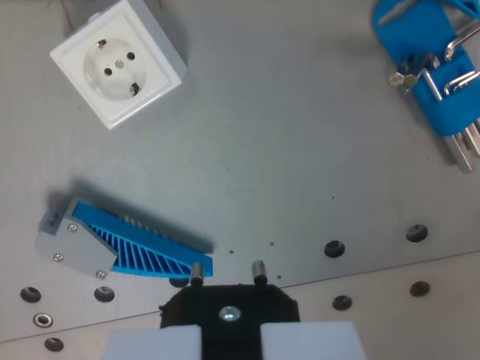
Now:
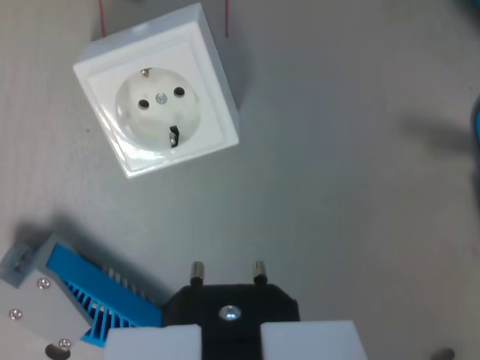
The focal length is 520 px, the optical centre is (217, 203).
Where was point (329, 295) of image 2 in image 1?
[303, 201]
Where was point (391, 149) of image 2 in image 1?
[314, 66]
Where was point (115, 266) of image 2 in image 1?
[129, 213]
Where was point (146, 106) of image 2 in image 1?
[110, 72]
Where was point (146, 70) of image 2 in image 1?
[99, 42]
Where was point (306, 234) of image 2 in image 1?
[269, 152]
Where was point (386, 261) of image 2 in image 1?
[341, 160]
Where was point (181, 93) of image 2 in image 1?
[133, 56]
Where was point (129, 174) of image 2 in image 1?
[110, 126]
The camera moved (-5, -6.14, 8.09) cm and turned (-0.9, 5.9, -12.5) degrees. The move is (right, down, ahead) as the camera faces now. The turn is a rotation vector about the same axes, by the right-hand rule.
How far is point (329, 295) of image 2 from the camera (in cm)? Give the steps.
In image 1: (303, 201)
Lens distortion: small
Without the rotation = (303, 201) rotated by (0.9, -5.9, 12.5) degrees = (248, 206)
Parallax in y = 206 − 295 = -89 px
Pixels from centre = 206 − 203 = 3 px
Depth = (focal length × move down − pixels from centre × move ahead) ÷ parallax = (520 × (-6.14) − 3 × 8.09) ÷ (-89) = (-3192.8 − 24.27) ÷ (-89) = -3217.07 ÷ (-89) = 36.1 cm
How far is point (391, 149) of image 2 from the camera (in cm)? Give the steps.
In image 1: (314, 66)
Lens distortion: small
Without the rotation = (314, 66) rotated by (0.9, -5.9, 12.5) degrees = (288, 78)
Parallax in x = 288 − 391 = -103 px
Pixels from centre = 288 − 217 = 71 px
Depth = (focal length × move right − pixels from centre × move ahead) ÷ parallax = (520 × (-5) − 71 × 8.09) ÷ (-103) = (-2600 − 574.39) ÷ (-103) = -3174.39 ÷ (-103) = 30.8 cm
